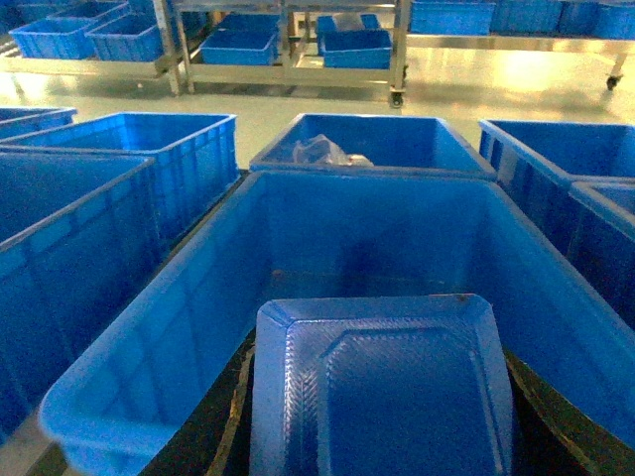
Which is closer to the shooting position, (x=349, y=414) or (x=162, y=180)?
(x=349, y=414)

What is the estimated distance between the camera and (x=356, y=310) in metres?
0.071

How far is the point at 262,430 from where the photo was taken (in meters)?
0.065

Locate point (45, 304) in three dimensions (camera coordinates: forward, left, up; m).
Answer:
(0.385, 0.270, -0.054)

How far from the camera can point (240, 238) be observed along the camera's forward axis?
45.0 centimetres

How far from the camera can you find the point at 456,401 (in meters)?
0.066

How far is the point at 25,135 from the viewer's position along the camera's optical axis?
2.383 feet

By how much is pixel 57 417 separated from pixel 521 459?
19.7 cm

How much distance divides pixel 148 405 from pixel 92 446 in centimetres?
8.9

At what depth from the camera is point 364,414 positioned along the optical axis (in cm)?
6.3

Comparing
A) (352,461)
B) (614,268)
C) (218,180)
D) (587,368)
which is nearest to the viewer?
(352,461)

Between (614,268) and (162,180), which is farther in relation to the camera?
(162,180)

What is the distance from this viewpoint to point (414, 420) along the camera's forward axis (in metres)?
0.063

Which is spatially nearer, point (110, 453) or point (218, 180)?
point (110, 453)

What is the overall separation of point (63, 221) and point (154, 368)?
233 mm

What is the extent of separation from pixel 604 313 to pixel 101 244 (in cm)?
50.1

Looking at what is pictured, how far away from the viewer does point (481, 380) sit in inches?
2.67

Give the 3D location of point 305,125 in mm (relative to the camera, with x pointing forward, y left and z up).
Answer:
(943, 49, 291)

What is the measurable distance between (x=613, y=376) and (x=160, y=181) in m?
0.625

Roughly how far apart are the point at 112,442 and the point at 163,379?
0.360 ft

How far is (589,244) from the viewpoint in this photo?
1.545 ft

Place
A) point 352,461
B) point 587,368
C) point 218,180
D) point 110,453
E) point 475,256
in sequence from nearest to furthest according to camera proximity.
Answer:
1. point 352,461
2. point 110,453
3. point 587,368
4. point 475,256
5. point 218,180

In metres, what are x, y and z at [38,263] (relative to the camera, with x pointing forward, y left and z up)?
(0.373, 0.269, -0.014)
